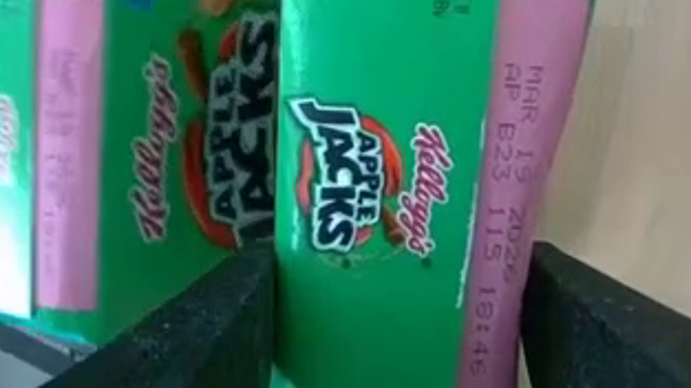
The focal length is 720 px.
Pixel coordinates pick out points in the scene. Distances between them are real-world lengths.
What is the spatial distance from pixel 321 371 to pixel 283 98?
0.038 m

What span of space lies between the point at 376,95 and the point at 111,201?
0.191 ft

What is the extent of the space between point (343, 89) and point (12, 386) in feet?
6.187

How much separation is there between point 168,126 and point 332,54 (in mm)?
56

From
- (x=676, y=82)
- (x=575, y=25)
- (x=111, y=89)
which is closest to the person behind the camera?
(x=575, y=25)

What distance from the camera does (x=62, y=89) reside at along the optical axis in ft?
0.391

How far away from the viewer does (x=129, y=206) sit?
130 mm

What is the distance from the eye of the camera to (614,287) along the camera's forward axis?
90 millimetres

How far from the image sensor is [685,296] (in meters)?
0.338

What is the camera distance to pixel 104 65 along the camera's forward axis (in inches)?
4.70

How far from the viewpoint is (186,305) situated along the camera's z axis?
0.272ft

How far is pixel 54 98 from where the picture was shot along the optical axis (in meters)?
0.120

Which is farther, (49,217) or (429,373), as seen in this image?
(49,217)

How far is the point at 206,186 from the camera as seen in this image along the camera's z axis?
5.96 inches

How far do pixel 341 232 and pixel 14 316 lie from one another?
7.1 cm

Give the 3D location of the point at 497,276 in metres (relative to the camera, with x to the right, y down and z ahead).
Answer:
(0.019, 0.010, 0.092)

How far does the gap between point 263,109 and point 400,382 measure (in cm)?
8.9

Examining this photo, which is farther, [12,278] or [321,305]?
[12,278]

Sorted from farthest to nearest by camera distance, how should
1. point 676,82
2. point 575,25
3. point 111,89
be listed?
1. point 676,82
2. point 111,89
3. point 575,25

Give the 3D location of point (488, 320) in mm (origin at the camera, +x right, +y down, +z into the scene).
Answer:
(18, 16, 93)

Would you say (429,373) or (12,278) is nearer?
(429,373)

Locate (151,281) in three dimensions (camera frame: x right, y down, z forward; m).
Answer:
(-0.038, 0.017, 0.139)

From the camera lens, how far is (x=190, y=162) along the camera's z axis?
14.5 cm
